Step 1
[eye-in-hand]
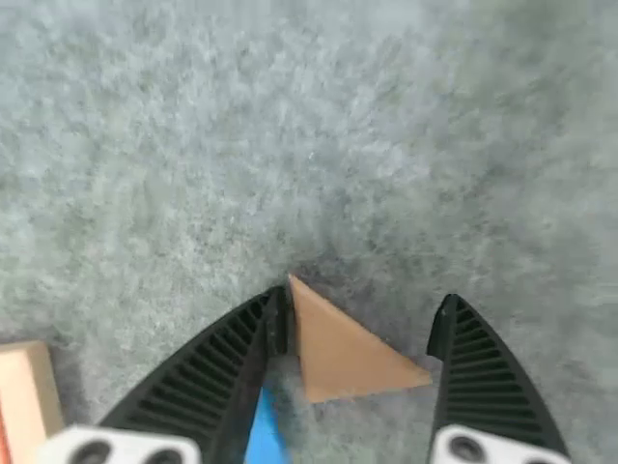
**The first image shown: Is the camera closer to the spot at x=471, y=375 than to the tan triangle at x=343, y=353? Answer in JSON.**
{"answer": true}

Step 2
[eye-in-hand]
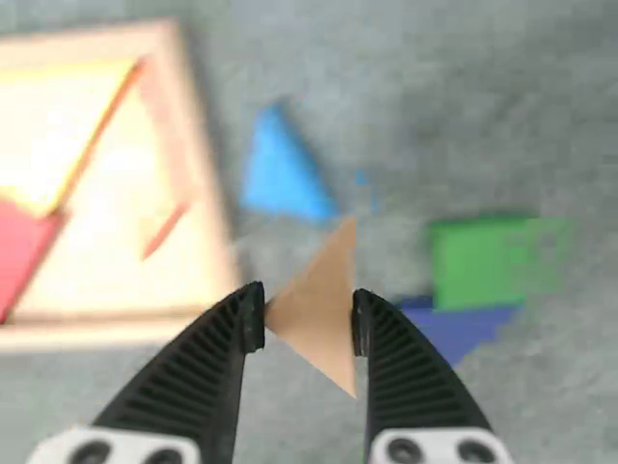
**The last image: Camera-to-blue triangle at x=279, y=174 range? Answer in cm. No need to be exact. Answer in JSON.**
{"answer_cm": 15}

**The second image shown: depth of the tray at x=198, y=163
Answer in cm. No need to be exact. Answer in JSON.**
{"answer_cm": 15}

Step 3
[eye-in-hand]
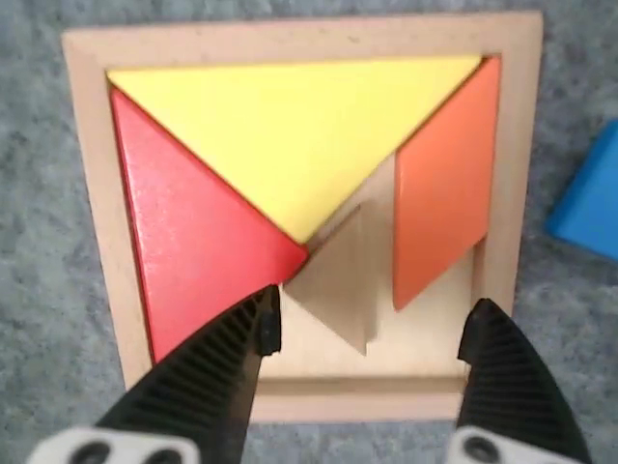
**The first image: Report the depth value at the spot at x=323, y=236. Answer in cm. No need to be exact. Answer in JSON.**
{"answer_cm": 12}

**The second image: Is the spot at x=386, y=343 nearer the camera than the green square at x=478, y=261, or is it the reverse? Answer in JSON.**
{"answer": "spot at x=386, y=343"}

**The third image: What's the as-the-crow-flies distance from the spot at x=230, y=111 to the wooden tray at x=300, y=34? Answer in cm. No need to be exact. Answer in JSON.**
{"answer_cm": 3}

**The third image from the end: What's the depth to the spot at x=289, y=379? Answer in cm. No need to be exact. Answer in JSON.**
{"answer_cm": 12}

